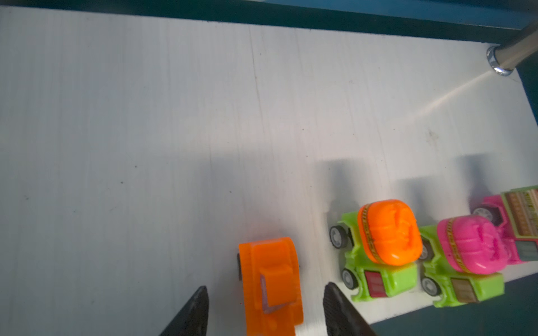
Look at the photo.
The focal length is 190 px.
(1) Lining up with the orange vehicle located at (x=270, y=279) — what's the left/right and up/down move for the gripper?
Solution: 0.3 centimetres to the right; 2.1 centimetres up
